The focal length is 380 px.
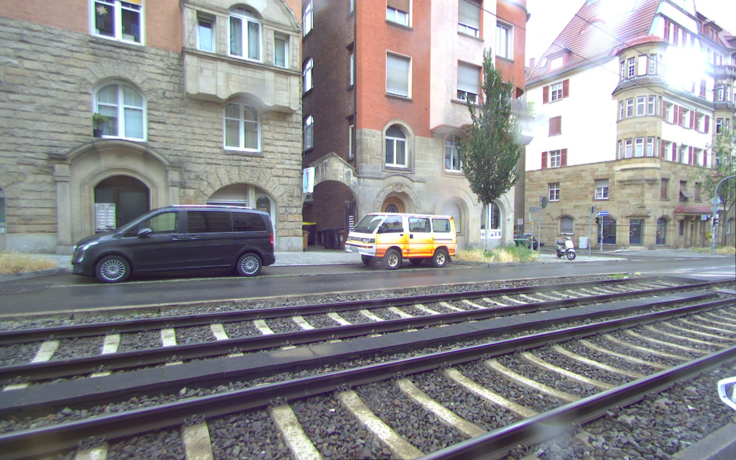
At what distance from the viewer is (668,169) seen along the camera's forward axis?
112 ft

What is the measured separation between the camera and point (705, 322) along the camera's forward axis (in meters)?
6.82

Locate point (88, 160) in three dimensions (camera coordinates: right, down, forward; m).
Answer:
(-9.34, -2.29, 12.50)

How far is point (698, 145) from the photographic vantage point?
37298 mm

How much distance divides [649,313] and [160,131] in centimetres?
1513

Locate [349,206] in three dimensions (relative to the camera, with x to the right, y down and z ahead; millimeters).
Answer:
(-1028, -1204, 17948)

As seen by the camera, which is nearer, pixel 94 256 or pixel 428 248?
pixel 94 256

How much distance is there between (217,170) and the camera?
47.7 ft

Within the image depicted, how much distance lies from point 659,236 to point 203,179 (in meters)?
38.9

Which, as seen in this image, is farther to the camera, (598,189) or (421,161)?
(598,189)

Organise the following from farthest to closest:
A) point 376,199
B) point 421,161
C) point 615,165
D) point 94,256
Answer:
point 615,165, point 421,161, point 376,199, point 94,256

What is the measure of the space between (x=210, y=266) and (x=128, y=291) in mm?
2648

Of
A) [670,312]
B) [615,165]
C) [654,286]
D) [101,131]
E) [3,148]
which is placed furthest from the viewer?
[615,165]

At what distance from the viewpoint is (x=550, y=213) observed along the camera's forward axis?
3874 cm

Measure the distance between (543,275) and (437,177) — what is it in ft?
32.6

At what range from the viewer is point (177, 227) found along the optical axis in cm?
971

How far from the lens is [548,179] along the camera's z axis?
3881 centimetres

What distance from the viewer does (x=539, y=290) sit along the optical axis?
31.8 feet

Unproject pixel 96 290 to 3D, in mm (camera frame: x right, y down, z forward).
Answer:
(-5595, 1134, 7696)

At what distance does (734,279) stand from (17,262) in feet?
70.4

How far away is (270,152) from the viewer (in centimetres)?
1558

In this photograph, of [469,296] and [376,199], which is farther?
[376,199]

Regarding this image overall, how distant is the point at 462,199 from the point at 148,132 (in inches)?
608
